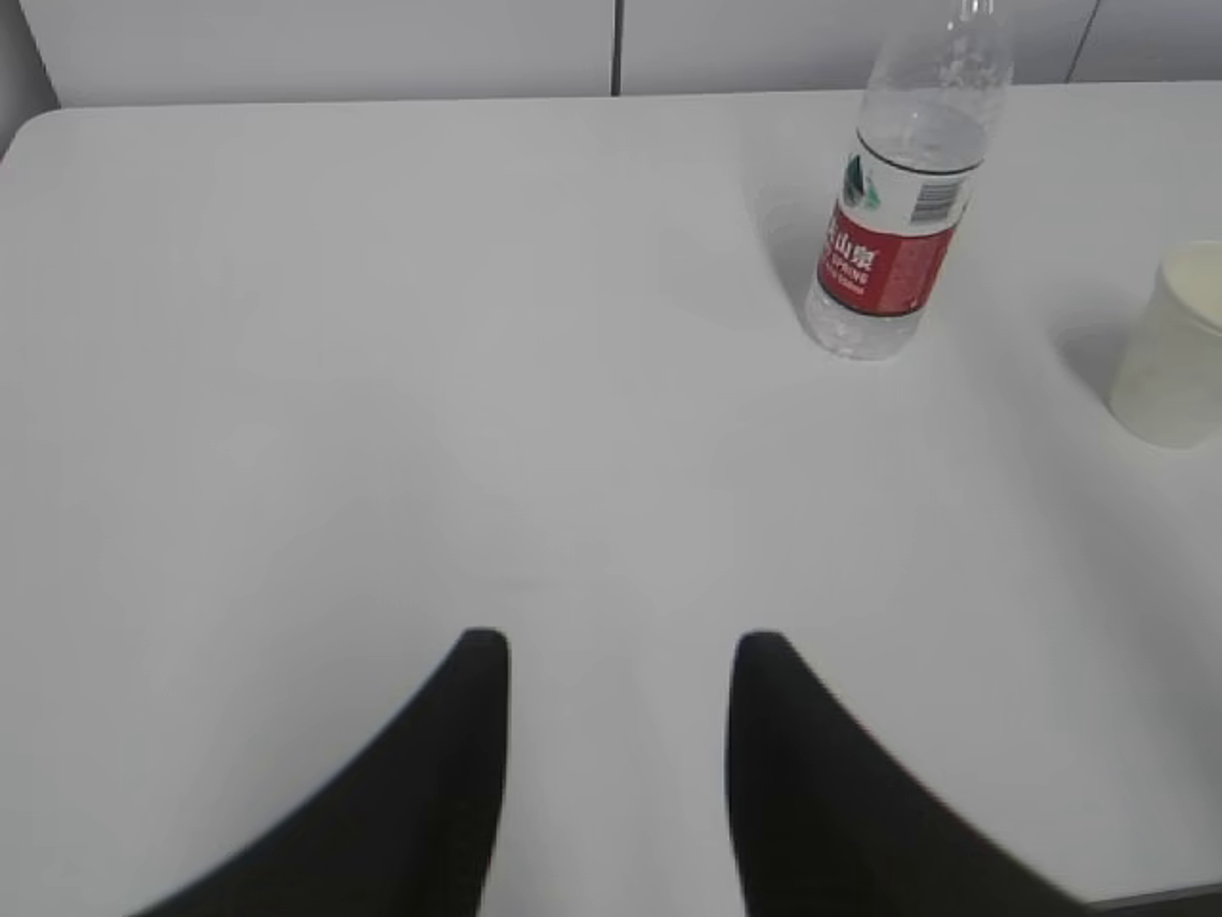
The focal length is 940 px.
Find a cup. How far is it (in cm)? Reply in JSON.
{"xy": [1173, 348], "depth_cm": 44.6}
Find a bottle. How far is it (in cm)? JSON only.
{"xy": [900, 211], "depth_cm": 44.2}
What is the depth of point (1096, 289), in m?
0.563
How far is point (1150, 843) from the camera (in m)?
0.341
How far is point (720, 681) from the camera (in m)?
0.377
